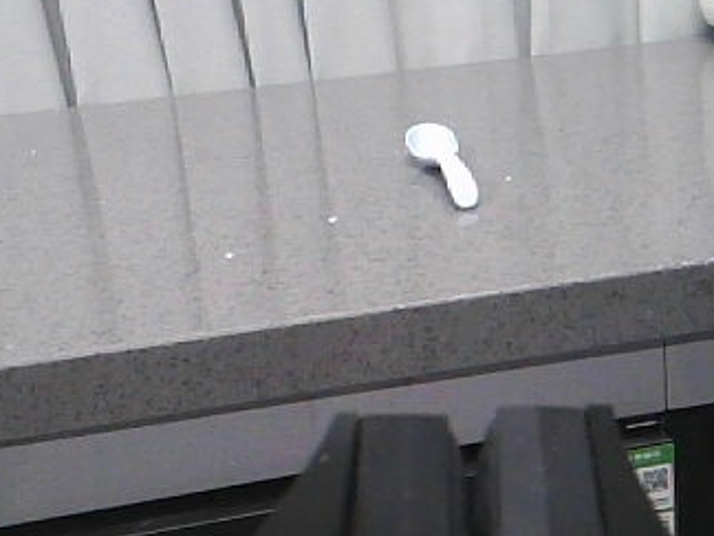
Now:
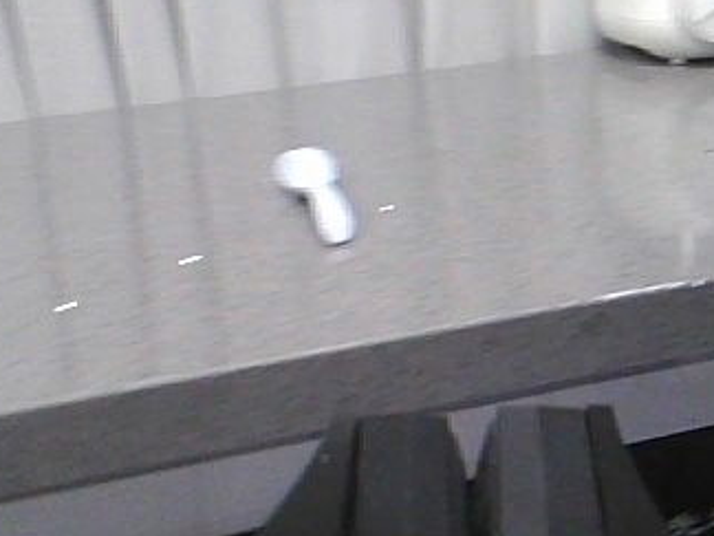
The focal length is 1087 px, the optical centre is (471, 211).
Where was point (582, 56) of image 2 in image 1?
[687, 43]
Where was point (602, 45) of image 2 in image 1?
[706, 32]
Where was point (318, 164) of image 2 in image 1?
[441, 138]
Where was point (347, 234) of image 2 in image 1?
[472, 200]
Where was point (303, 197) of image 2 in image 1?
[430, 167]
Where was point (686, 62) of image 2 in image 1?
out of view
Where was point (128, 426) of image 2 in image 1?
[289, 360]
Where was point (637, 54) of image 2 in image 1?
out of view
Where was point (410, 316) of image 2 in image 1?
[539, 271]
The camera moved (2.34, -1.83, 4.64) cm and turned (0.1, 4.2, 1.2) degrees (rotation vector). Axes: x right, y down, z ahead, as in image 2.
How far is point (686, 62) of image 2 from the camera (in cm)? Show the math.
In image 1: out of view, so can't triangulate
Estimated depth ≈ 103.5 cm
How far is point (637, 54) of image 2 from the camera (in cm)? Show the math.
In image 1: out of view, so can't triangulate
Estimated depth ≈ 109.7 cm
